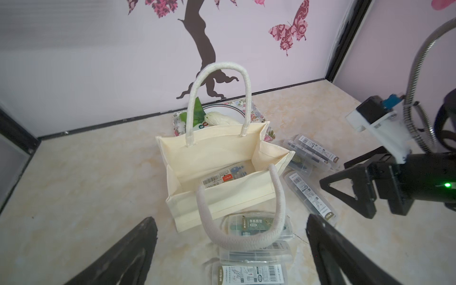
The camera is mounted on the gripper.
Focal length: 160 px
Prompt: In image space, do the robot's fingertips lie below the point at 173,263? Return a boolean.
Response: false

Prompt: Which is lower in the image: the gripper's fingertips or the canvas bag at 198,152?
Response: the gripper's fingertips

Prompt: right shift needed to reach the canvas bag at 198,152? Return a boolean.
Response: false

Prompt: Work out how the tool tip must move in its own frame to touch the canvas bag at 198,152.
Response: 6.8 cm to the left; 9.9 cm down; 23.6 cm forward

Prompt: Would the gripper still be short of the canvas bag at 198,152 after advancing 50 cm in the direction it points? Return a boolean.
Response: false

